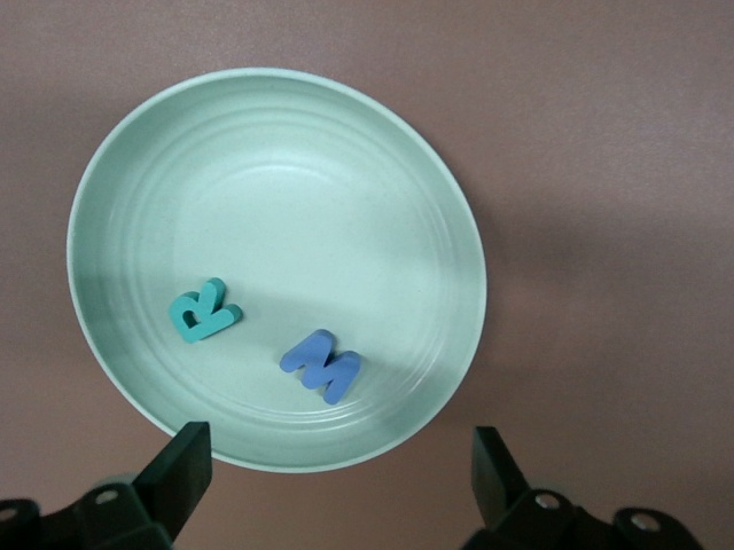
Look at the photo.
- Distance between the blue letter at pixel [323, 366] and point [106, 281] please
- 12.0 cm
- Can you tell how far point [340, 377] is from the camera?
- 23.6 cm
- Find the mint plate and give the pixel.
- [275, 183]
